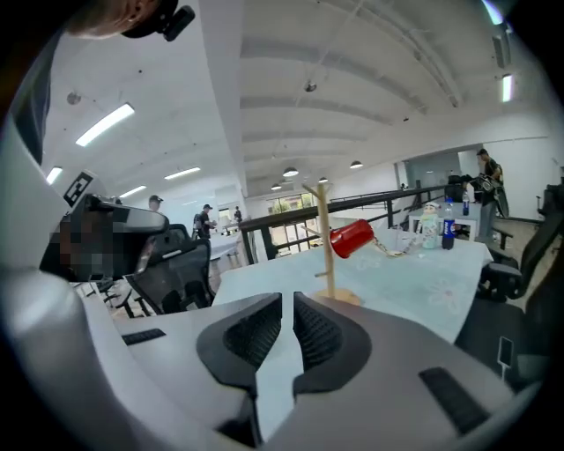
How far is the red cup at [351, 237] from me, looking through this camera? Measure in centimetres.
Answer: Its depth is about 25.6 centimetres.
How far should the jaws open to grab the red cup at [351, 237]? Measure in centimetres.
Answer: It measures about 5.4 centimetres.
